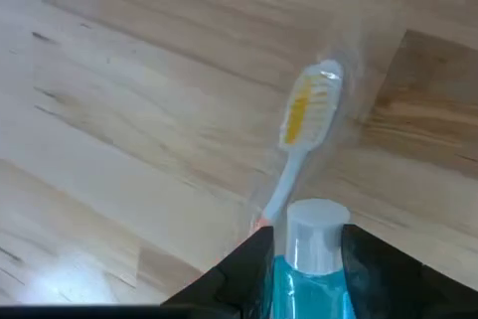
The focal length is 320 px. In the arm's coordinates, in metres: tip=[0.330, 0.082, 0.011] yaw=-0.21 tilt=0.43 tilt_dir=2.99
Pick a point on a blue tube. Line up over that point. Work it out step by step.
Blue tube: at (307, 288)
Going straight down, the gripper lands at: (311, 238)
Gap right in the image ≈ 0.000 m
Gap up in the image ≈ -0.019 m
Image right, in the arm's axes = (cos(yaw), sin(yaw)) = (cos(-0.21), sin(-0.21)) = (0.978, -0.208)
Image up, in the arm's axes = (-sin(yaw), cos(yaw)) = (0.208, 0.978)
Move = gap right * image right + gap up * image up = 0.000 * (0.978, -0.208) + (-0.019) * (0.208, 0.978) = (-0.004, -0.019) m
Goal = tip + move = (0.330, 0.082) + (-0.004, -0.019) = (0.326, 0.063) m
Distance to move = sqrt((-0.004)^2 + (-0.019)^2) = 0.019 m
Lined up already (within 0.02 m)? 0.019 < 0.02, so yes
